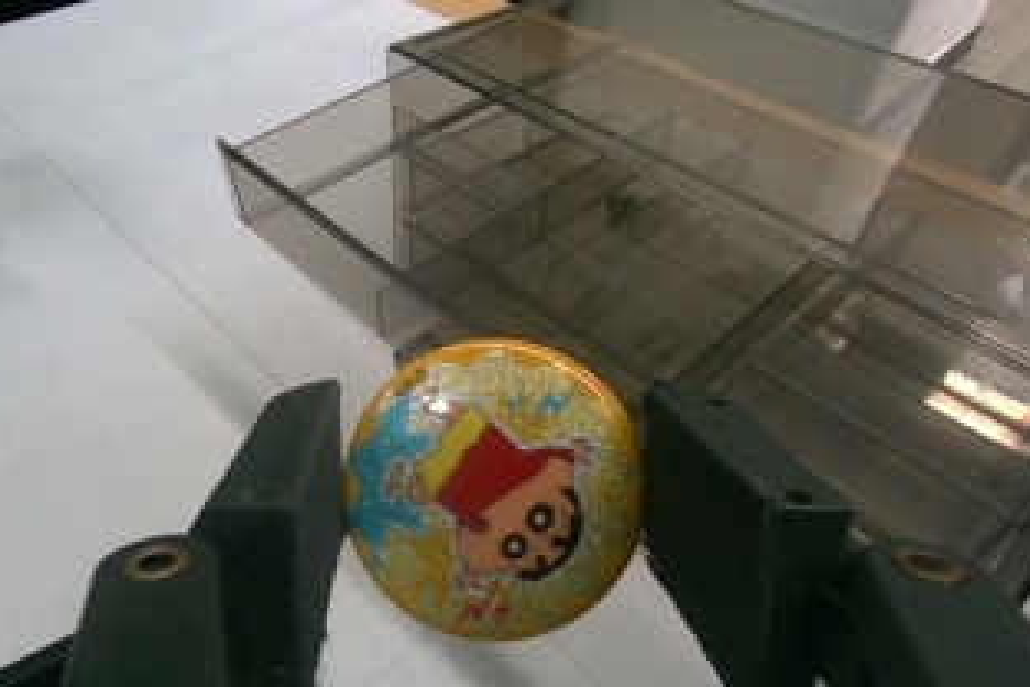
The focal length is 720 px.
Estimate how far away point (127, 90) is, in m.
0.450
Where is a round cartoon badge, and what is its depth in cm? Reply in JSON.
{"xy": [493, 467], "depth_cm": 8.6}
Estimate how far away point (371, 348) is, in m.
0.298
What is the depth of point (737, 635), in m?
0.074
